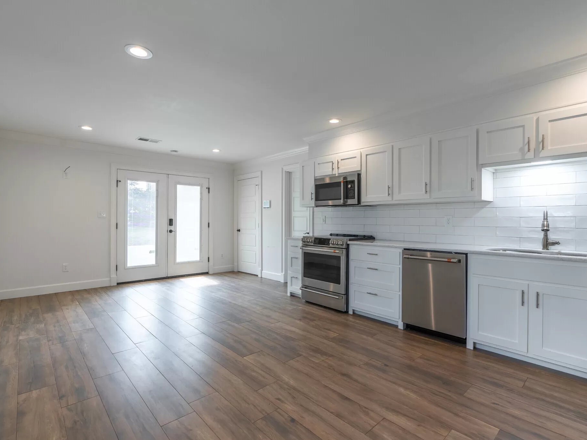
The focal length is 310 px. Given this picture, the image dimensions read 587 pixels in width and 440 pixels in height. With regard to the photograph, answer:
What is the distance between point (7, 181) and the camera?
4535 millimetres

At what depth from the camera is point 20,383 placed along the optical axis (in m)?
2.25

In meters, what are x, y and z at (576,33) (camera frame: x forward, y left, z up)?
(2.14, -1.93, 1.27)

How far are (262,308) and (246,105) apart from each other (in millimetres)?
2534

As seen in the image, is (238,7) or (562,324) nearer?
(238,7)

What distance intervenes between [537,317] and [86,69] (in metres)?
4.25

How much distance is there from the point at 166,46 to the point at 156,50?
0.11m

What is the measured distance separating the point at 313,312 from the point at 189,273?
345 centimetres

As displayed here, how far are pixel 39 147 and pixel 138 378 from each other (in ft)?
14.4

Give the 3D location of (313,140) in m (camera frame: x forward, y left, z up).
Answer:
(4.73, -0.29, 1.21)

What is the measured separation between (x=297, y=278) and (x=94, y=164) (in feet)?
13.0

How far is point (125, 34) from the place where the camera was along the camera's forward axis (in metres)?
2.15

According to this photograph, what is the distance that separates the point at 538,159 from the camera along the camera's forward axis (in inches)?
106

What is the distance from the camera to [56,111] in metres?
3.68

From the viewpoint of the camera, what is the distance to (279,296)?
15.7 feet

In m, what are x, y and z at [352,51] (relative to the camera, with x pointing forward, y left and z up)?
(2.37, -0.45, 1.28)

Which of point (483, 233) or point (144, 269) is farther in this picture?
point (144, 269)

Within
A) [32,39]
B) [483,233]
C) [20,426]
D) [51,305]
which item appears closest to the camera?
[20,426]

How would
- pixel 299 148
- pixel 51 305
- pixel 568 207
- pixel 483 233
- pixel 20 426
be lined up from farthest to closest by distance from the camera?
pixel 299 148 > pixel 51 305 > pixel 483 233 > pixel 568 207 > pixel 20 426

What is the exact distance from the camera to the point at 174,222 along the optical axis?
6205 millimetres

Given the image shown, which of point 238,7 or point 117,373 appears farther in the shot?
point 117,373

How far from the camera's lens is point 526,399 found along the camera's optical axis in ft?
6.80

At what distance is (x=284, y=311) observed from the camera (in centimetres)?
398
